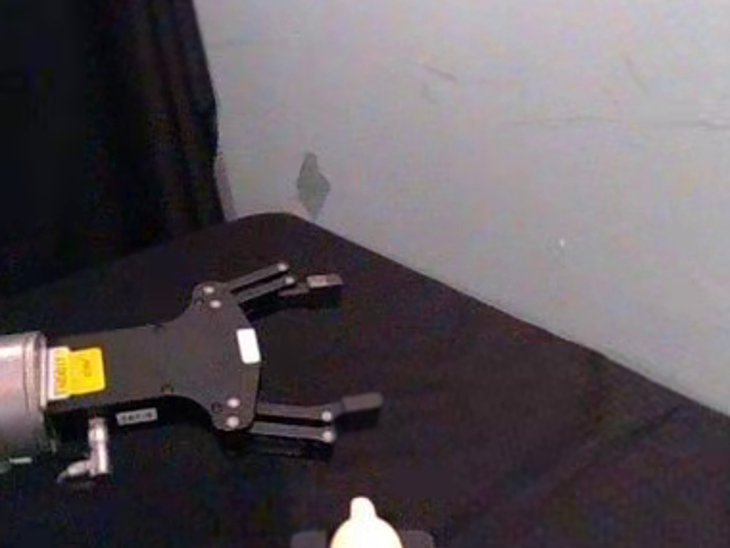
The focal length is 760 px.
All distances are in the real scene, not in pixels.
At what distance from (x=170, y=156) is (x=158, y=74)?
10.0 cm

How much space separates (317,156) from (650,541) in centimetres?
51.3

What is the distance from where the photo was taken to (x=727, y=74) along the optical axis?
16.72 inches

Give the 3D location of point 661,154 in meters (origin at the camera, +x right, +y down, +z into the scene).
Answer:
(0.180, -0.072, 0.473)

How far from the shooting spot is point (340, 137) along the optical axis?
0.746 meters

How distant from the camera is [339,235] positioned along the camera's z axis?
2.628 feet

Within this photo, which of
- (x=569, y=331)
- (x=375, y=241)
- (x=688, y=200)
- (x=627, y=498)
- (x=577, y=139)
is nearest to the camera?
(x=627, y=498)

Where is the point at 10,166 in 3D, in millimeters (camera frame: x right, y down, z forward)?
(-418, -127, 877)

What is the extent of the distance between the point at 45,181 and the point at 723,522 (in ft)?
2.644

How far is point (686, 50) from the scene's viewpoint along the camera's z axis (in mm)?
439

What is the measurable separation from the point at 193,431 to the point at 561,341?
278 millimetres

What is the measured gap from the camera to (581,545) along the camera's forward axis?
1.307 ft

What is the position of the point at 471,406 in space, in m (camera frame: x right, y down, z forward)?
(0.072, 0.091, 0.515)

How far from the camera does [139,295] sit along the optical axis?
2.367 feet

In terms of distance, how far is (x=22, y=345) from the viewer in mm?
323

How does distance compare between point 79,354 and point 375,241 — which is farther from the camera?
point 375,241

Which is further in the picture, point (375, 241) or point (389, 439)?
point (375, 241)

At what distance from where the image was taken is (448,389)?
1.759 feet

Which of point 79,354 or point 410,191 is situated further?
point 410,191

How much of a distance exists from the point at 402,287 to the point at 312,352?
11.9cm

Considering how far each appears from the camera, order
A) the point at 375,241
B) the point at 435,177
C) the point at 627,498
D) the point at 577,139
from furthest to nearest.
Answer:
the point at 375,241 → the point at 435,177 → the point at 577,139 → the point at 627,498

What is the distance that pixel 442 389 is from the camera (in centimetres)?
53.7

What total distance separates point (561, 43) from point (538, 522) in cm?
30.1
